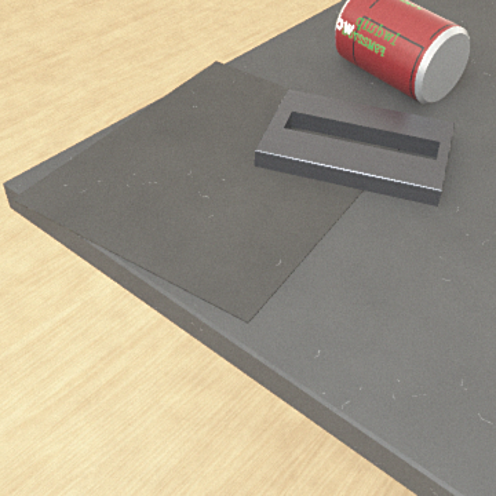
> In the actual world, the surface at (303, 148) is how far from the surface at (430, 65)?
Around 14.3 centimeters.
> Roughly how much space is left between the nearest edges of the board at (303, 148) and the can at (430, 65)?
Around 2.7 centimeters.
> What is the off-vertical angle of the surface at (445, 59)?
Around 0 degrees.
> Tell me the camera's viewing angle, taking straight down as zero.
Around 45 degrees.
